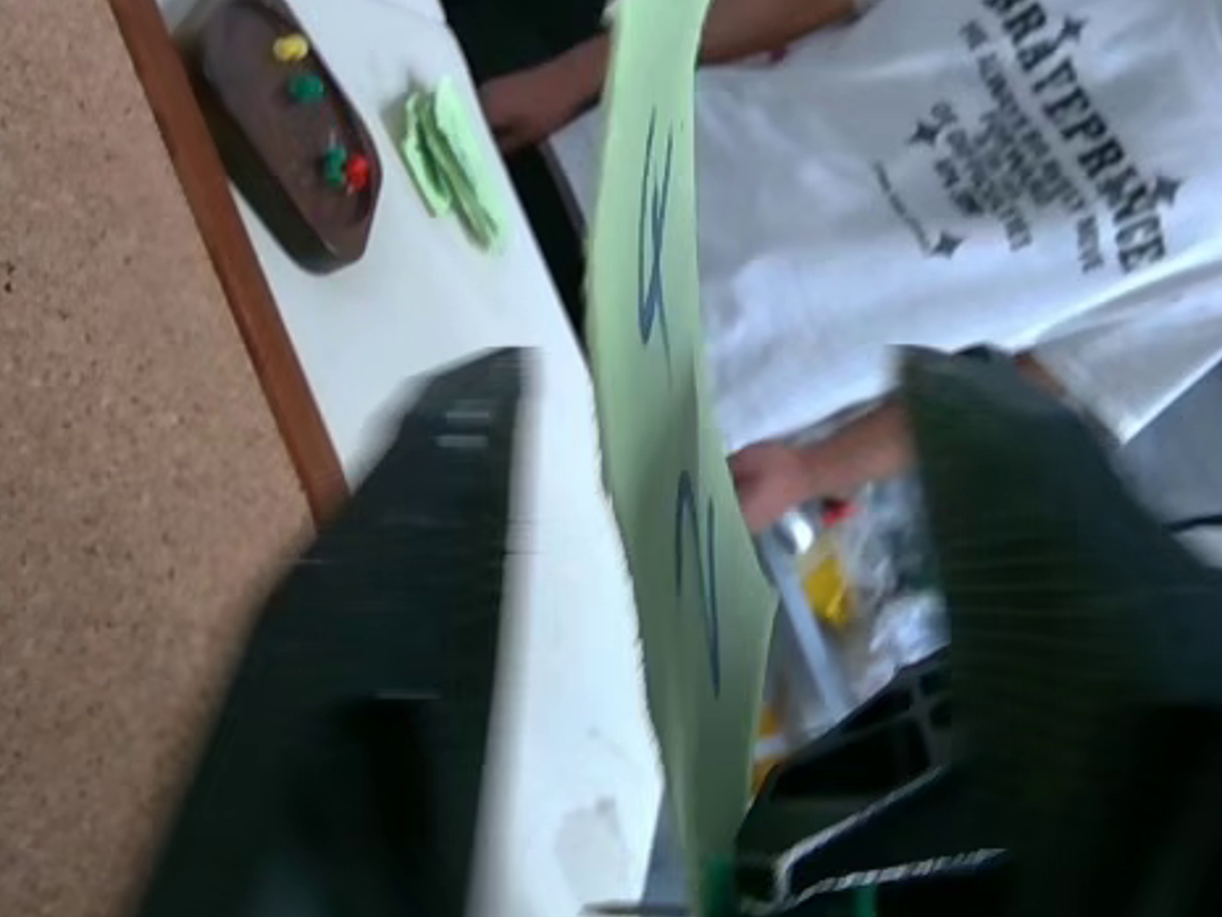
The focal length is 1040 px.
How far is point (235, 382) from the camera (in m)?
0.253
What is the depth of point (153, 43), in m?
0.270
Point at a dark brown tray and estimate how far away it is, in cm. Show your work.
Location: (274, 137)
Opposite edges: (203, 0), (361, 251)
Span in pixels = √((361 - 203)² + (251 - 0)²) = 297 px
Physical span ≈ 9.2 cm
Distance from the camera = focal length · physical span / span in pixels = 1040 · 9.2 / 297 = 32.2 cm
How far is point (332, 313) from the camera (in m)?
0.337
